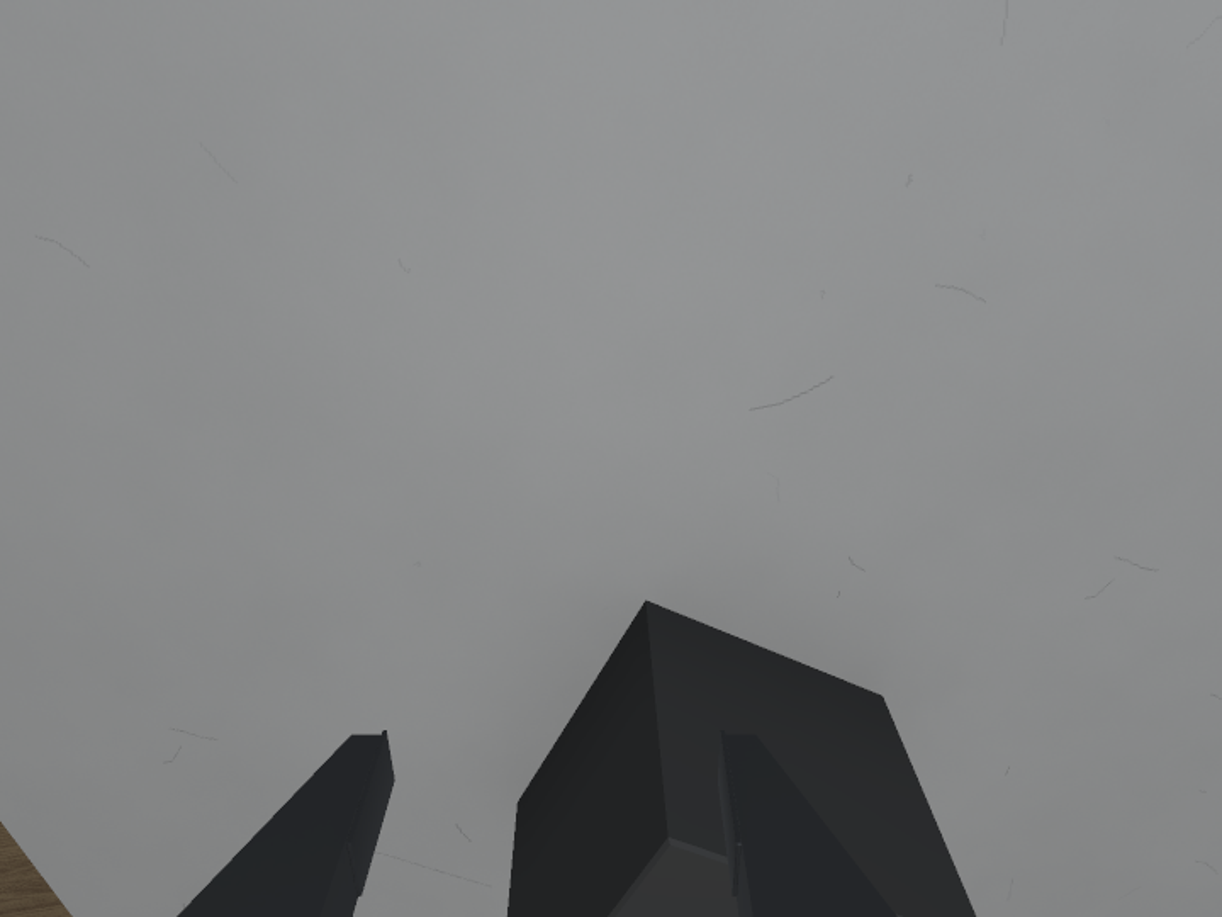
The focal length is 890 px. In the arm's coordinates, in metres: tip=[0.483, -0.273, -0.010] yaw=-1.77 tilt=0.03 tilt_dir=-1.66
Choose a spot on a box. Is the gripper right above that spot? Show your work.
Box: pixel (657, 792)
Spot straight below the gripper: (567, 479)
Gap right in the image ≈ 0.018 m
Gap up in the image ≈ -0.036 m
Image right, in the arm's axes = (cos(yaw), sin(yaw)) = (cos(-1.77), sin(-1.77)) = (-0.198, -0.980)
Image up, in the arm's axes = (-sin(yaw), cos(yaw)) = (0.980, -0.198)
Move = gap right × image right + gap up × image up = 0.018 × (-0.198, -0.980) + (-0.036) × (0.980, -0.198) = (-0.039, -0.011) m
Target = tip + move = (0.483, -0.273) + (-0.039, -0.011) = (0.444, -0.284) m
Distance to move = √((-0.039)² + (-0.011)²) = 0.041 m
Lined up (within 0.02 m)? 0.041 ≥ 0.02, so no
